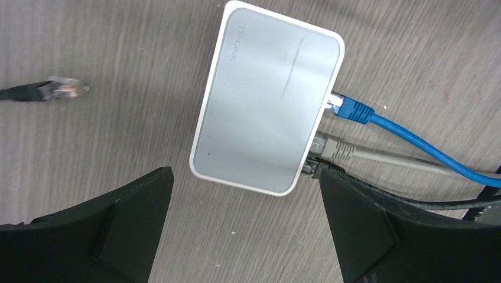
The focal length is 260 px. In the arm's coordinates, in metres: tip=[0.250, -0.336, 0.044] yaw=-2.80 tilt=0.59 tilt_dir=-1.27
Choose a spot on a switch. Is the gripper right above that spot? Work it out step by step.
Switch: at (269, 105)
Spot straight below the gripper: (244, 167)
Offset right in the picture ≈ 0.013 m
Offset up in the picture ≈ 0.038 m
Picture right, in the arm's axes = (cos(yaw), sin(yaw)) = (cos(-2.80), sin(-2.80)) = (-0.942, -0.335)
Picture up, in the arm's axes = (-sin(yaw), cos(yaw)) = (0.335, -0.942)
Move = offset right × picture right + offset up × picture up = 0.013 × (-0.942, -0.335) + 0.038 × (0.335, -0.942) = (0.000, -0.040) m
New position = tip + move = (0.250, -0.336) + (0.000, -0.040) = (0.250, -0.376) m
Distance to move = √(0.000² + (-0.040)²) = 0.040 m
Lined up (within 0.02 m)? 0.040 ≥ 0.02, so no
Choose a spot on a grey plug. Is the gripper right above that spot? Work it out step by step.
Grey plug: at (331, 147)
Spot straight below the gripper: (244, 167)
Offset right in the picture ≈ 0.056 m
Offset up in the picture ≈ 0.009 m
Picture right, in the arm's axes = (cos(yaw), sin(yaw)) = (cos(-2.80), sin(-2.80)) = (-0.942, -0.335)
Picture up, in the arm's axes = (-sin(yaw), cos(yaw)) = (0.335, -0.942)
Move = offset right × picture right + offset up × picture up = 0.056 × (-0.942, -0.335) + 0.009 × (0.335, -0.942) = (-0.050, -0.027) m
New position = tip + move = (0.250, -0.336) + (-0.050, -0.027) = (0.200, -0.363) m
Distance to move = √((-0.050)² + (-0.027)²) = 0.057 m
Lined up (within 0.02 m)? 0.057 ≥ 0.02, so no
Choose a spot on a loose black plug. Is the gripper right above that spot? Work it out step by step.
Loose black plug: at (62, 88)
Spot straight below the gripper: (244, 167)
Offset right in the picture ≈ -0.103 m
Offset up in the picture ≈ 0.048 m
Picture right, in the arm's axes = (cos(yaw), sin(yaw)) = (cos(-2.80), sin(-2.80)) = (-0.942, -0.335)
Picture up, in the arm's axes = (-sin(yaw), cos(yaw)) = (0.335, -0.942)
Move = offset right × picture right + offset up × picture up = -0.103 × (-0.942, -0.335) + 0.048 × (0.335, -0.942) = (0.113, -0.011) m
New position = tip + move = (0.250, -0.336) + (0.113, -0.011) = (0.363, -0.347) m
Distance to move = √(0.113² + (-0.011)²) = 0.114 m
Lined up (within 0.02 m)? 0.114 ≥ 0.02, so no
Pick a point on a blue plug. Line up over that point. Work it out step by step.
Blue plug: at (349, 108)
Spot straight below the gripper: (244, 167)
Offset right in the picture ≈ 0.064 m
Offset up in the picture ≈ 0.034 m
Picture right, in the arm's axes = (cos(yaw), sin(yaw)) = (cos(-2.80), sin(-2.80)) = (-0.942, -0.335)
Picture up, in the arm's axes = (-sin(yaw), cos(yaw)) = (0.335, -0.942)
Move = offset right × picture right + offset up × picture up = 0.064 × (-0.942, -0.335) + 0.034 × (0.335, -0.942) = (-0.049, -0.053) m
New position = tip + move = (0.250, -0.336) + (-0.049, -0.053) = (0.201, -0.389) m
Distance to move = √((-0.049)² + (-0.053)²) = 0.072 m
Lined up before moving (within 0.02 m)? 0.072 ≥ 0.02, so no
